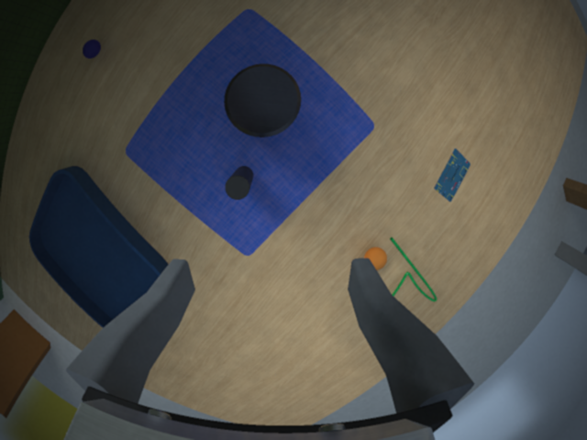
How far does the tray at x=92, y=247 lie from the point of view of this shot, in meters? 0.347
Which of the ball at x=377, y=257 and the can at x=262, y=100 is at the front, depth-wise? can
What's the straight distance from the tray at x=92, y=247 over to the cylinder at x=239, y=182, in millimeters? 335
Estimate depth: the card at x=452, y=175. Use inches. 14.8
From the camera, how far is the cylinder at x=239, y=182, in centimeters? 26.1
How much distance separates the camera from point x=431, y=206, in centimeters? 39.2
